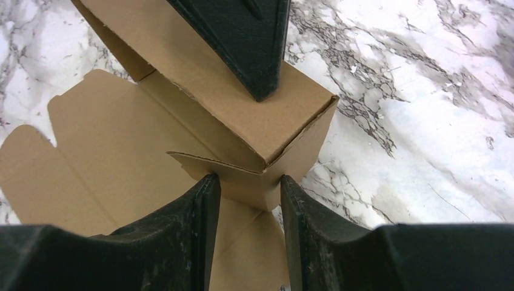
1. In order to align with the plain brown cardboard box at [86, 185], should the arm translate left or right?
Left.
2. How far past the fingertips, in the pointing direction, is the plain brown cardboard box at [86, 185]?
0.030 m.
